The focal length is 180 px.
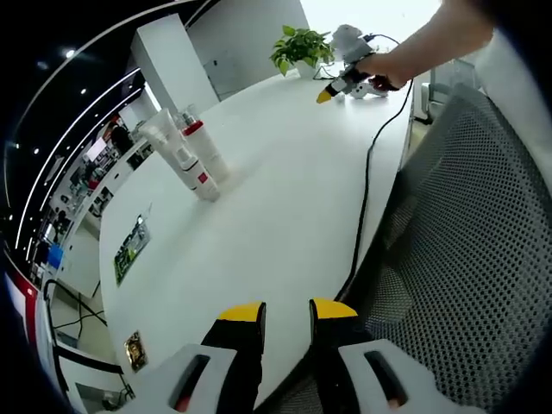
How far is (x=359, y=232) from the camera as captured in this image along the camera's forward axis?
19.7 centimetres

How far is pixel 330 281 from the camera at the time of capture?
0.176m

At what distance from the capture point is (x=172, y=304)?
20.7 centimetres

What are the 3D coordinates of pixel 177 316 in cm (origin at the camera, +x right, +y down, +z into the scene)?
(-14.9, 13.4, 19.3)

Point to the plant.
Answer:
(301,47)

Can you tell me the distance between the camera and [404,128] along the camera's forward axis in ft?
0.985

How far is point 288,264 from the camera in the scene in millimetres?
202

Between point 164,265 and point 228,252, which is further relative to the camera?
point 164,265

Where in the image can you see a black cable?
(365, 198)

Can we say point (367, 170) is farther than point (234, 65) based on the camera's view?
No

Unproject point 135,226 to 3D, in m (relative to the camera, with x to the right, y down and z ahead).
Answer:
(-0.395, 0.020, 0.365)

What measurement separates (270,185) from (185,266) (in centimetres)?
18.9

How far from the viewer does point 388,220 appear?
20.1 cm

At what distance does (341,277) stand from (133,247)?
438mm

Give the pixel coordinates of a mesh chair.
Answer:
[466,259]

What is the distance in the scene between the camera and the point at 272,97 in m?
0.672

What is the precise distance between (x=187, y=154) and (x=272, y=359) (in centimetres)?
29.4

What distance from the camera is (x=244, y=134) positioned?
1.518 feet

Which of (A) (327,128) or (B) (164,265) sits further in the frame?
(A) (327,128)

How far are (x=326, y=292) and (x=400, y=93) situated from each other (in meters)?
0.703
